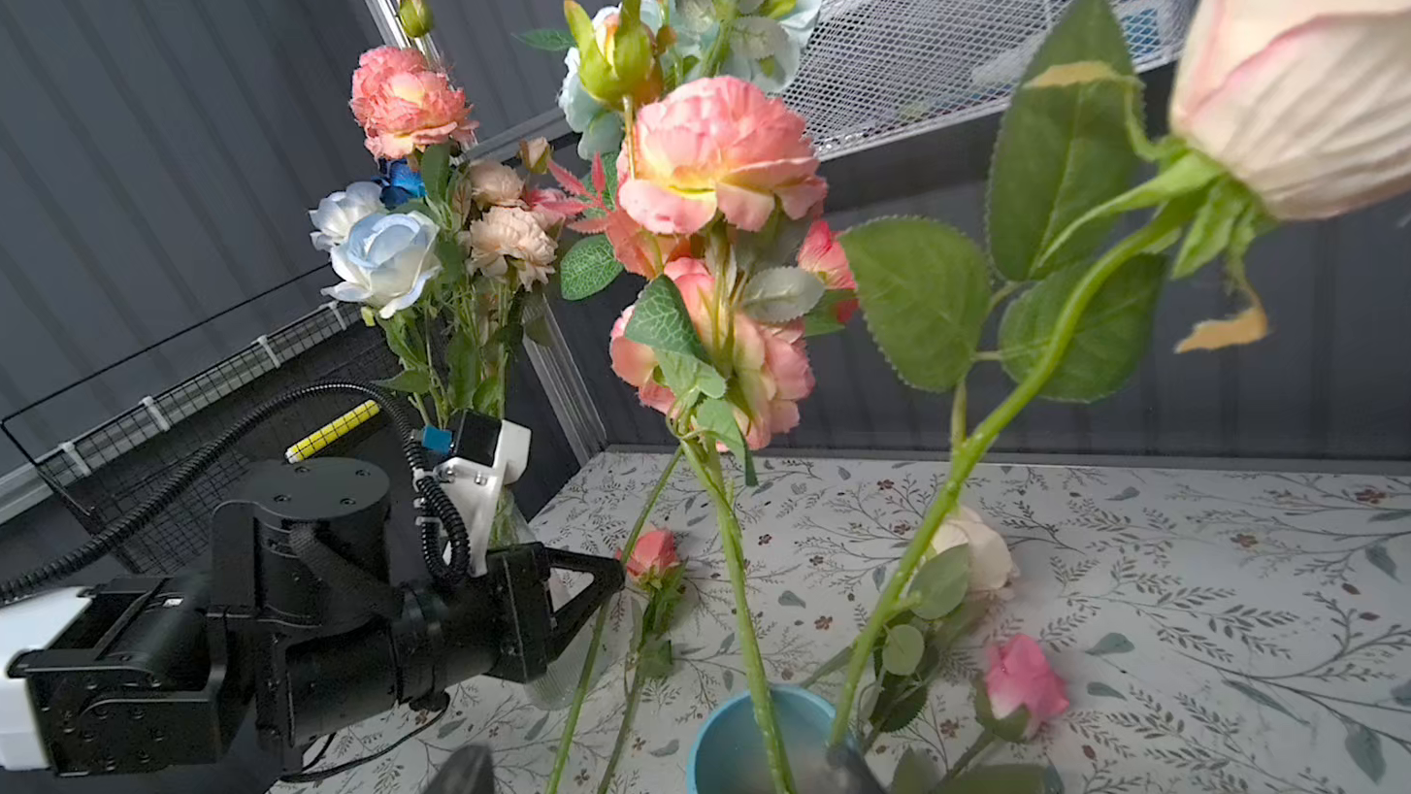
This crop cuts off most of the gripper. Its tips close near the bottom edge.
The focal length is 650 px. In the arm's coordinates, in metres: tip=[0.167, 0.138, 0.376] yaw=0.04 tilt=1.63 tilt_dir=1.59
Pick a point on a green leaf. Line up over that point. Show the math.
Green leaf: at (918, 267)
Going straight down, the gripper lands: below the image
Error right in the image ≈ 0.077 m
Error up in the image ≈ 0.085 m
Image right, in the arm's axes = (cos(yaw), sin(yaw)) = (cos(0.04), sin(0.04)) = (0.999, 0.040)
Image up, in the arm's axes = (-sin(yaw), cos(yaw)) = (-0.040, 0.999)
Move = error right · image right + error up · image up = 0.077 · (0.999, 0.040) + 0.085 · (-0.040, 0.999) = (0.074, 0.088) m
New position = tip + move = (0.167, 0.138) + (0.074, 0.088) = (0.241, 0.226) m
Length of the move = √(0.074² + 0.088²) = 0.115 m
Lined up before the move (within 0.02 m)? 0.115 ≥ 0.02, so no
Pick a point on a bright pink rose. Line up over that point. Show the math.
Bright pink rose: at (718, 149)
Going straight down, the gripper lands: below the image
Error right in the image ≈ 0.047 m
Error up in the image ≈ 0.150 m
Image right, in the arm's axes = (cos(yaw), sin(yaw)) = (cos(0.04), sin(0.04)) = (0.999, 0.040)
Image up, in the arm's axes = (-sin(yaw), cos(yaw)) = (-0.040, 0.999)
Move = error right · image right + error up · image up = 0.047 · (0.999, 0.040) + 0.150 · (-0.040, 0.999) = (0.041, 0.152) m
New position = tip + move = (0.167, 0.138) + (0.041, 0.152) = (0.208, 0.290) m
Length of the move = √(0.041² + 0.152²) = 0.157 m
Lined up before the move (within 0.02 m)? 0.157 ≥ 0.02, so no
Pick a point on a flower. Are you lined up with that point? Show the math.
Flower: at (388, 263)
Going straight down, the gripper lands: below the image
Error right in the image ≈ -0.159 m
Error up in the image ≈ 0.363 m
Image right, in the arm's axes = (cos(yaw), sin(yaw)) = (cos(0.04), sin(0.04)) = (0.999, 0.040)
Image up, in the arm's axes = (-sin(yaw), cos(yaw)) = (-0.040, 0.999)
Move = error right · image right + error up · image up = -0.159 · (0.999, 0.040) + 0.363 · (-0.040, 0.999) = (-0.173, 0.356) m
New position = tip + move = (0.167, 0.138) + (-0.173, 0.356) = (-0.006, 0.494) m
Length of the move = √((-0.173)² + 0.356²) = 0.396 m
Lined up (within 0.02 m)? 0.396 ≥ 0.02, so no
